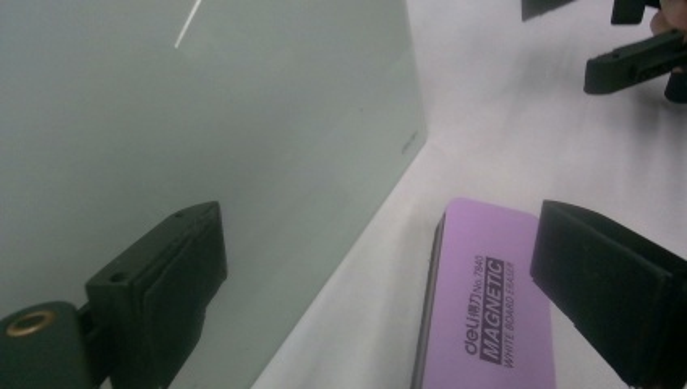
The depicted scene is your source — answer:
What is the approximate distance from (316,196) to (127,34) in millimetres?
94

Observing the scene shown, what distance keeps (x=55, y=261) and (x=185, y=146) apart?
44mm

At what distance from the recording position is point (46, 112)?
0.253 ft

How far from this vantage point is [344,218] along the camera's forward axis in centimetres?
18.2

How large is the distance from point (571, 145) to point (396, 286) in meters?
0.173

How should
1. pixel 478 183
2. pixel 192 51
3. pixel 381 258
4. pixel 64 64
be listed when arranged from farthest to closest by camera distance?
pixel 478 183, pixel 381 258, pixel 192 51, pixel 64 64

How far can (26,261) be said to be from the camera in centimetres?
7.2

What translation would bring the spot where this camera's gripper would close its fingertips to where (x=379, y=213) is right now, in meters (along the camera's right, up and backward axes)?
(0.012, -0.003, -0.094)

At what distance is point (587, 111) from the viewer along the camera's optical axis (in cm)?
27.3

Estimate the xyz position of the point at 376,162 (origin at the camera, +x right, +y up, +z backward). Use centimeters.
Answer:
(1.8, 1.8, -19.6)

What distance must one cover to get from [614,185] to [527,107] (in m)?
0.082

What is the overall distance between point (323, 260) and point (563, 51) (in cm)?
30.4

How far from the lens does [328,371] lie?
157 mm

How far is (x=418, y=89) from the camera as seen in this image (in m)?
0.217

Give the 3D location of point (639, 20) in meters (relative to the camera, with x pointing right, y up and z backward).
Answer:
(0.215, 0.127, -0.254)

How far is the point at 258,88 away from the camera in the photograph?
4.78 inches

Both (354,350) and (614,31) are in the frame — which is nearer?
(354,350)

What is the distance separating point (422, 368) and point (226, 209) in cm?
9.8

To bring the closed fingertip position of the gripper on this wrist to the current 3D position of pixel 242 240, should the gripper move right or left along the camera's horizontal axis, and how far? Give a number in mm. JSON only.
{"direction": "left", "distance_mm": 47}

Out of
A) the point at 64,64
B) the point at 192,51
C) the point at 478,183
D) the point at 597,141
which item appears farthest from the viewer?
the point at 597,141

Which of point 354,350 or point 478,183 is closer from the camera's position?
point 354,350

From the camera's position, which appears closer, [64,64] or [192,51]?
[64,64]

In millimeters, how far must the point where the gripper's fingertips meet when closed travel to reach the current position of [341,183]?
61

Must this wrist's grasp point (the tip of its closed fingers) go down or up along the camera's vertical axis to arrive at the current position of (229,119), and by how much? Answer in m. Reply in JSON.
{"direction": "up", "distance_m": 0.032}

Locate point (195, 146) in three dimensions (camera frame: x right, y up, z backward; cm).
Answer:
(-4.6, 1.5, -10.8)

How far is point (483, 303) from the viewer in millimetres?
150

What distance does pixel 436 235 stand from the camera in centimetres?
19.1
